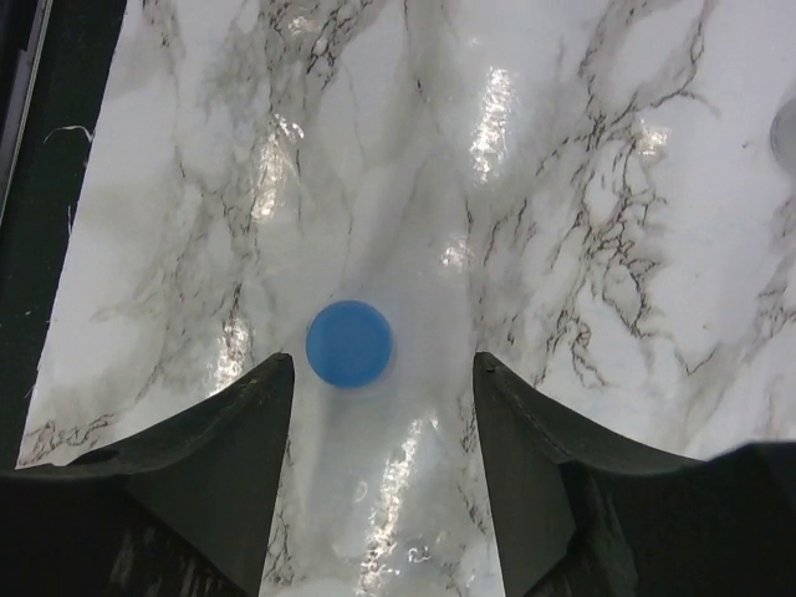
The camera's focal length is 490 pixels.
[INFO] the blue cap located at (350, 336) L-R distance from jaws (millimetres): 13 to the left
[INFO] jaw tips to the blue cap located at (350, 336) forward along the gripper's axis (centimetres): 3.0
